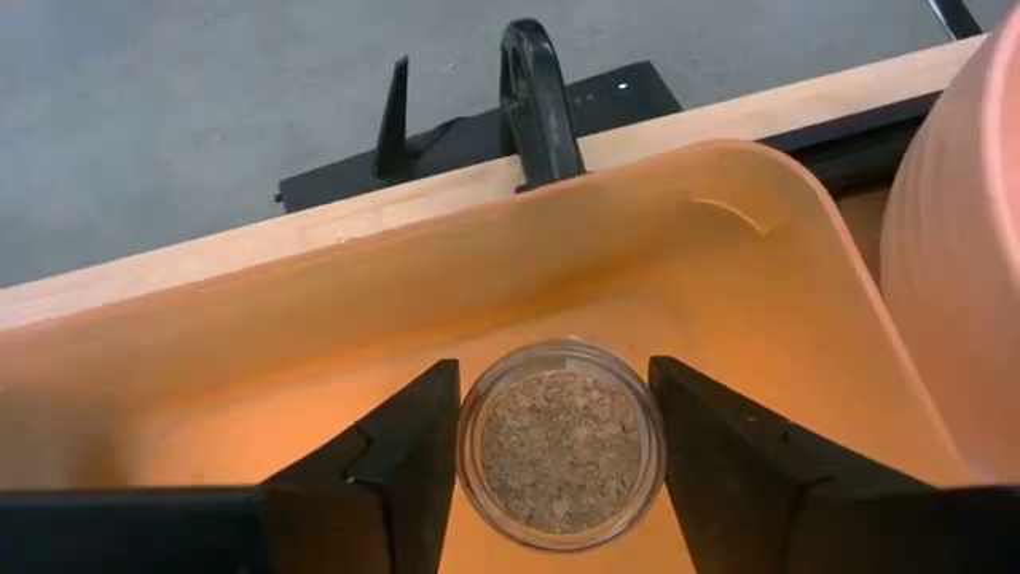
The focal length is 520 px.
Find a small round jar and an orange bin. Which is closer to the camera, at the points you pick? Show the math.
Small round jar: at (568, 356), depth ≈ 9.8 cm
Orange bin: at (266, 367), depth ≈ 13.6 cm
Comparison: 9.8 < 13.6
Closer to the camera: small round jar
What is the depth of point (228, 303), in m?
0.102
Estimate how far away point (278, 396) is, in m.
0.143
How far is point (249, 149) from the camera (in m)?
1.108
